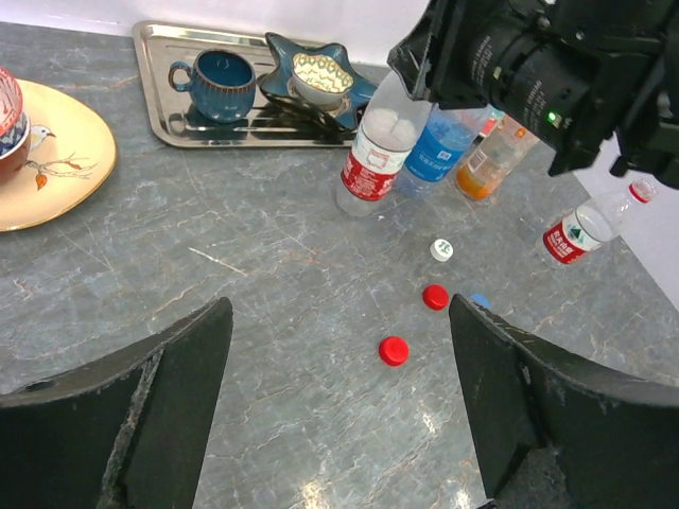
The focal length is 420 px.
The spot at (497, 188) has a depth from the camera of 70.7cm.
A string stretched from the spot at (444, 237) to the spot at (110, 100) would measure 47.3cm.
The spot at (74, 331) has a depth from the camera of 36.0cm.
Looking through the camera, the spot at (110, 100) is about 51.6cm away.
